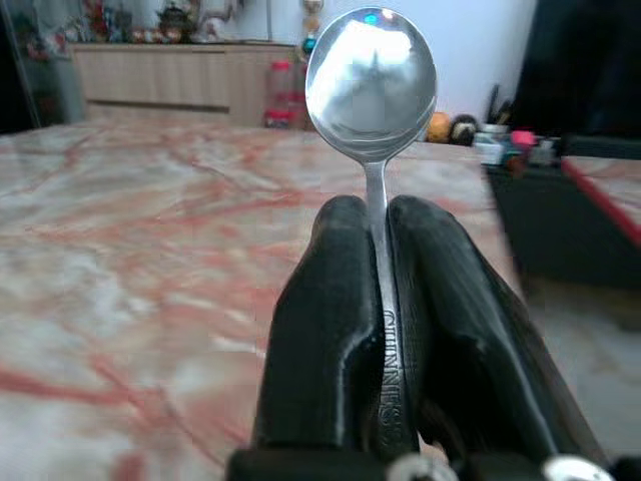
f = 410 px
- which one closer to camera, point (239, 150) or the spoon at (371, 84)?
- The spoon at (371, 84).
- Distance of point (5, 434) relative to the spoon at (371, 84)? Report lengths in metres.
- 0.221 metres.
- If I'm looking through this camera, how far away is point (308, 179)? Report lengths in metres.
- 0.570 metres.
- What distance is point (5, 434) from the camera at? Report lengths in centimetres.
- 18.6 centimetres.
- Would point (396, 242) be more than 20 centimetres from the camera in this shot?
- No.
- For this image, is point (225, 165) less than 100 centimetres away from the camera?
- Yes.
